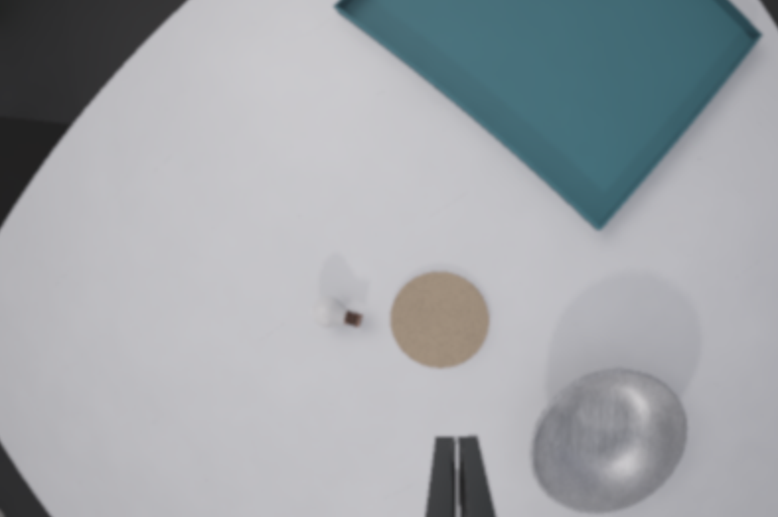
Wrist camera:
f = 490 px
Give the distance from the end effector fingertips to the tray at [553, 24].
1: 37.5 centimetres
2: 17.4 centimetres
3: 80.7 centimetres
1: 37.5 centimetres
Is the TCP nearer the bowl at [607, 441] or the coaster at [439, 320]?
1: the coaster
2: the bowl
1: the coaster
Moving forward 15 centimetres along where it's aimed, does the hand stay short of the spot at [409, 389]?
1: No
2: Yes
2: Yes
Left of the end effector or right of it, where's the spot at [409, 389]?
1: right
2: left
2: left
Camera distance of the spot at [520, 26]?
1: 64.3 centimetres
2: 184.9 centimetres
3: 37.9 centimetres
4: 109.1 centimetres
3: 37.9 centimetres
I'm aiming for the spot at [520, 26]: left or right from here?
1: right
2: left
1: right
